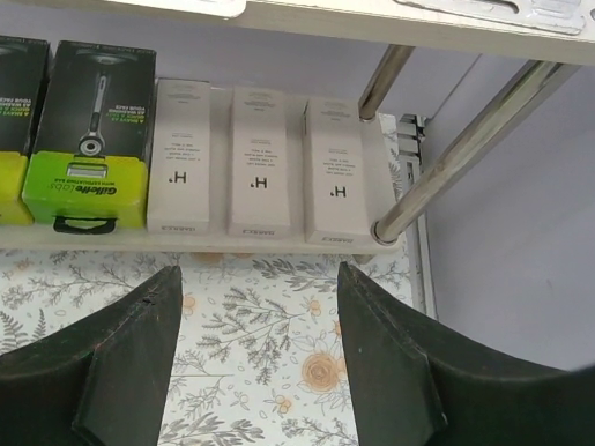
How big is the sideways gap from the hand to the silver leg at [538, 79], and which way, in millimeters? Digits only. Positive means right.
=> 164
What's the forward offset of the silver leg at [538, 79] from the fingertips along the tool axis, in millimeters? Digits only.
=> 154
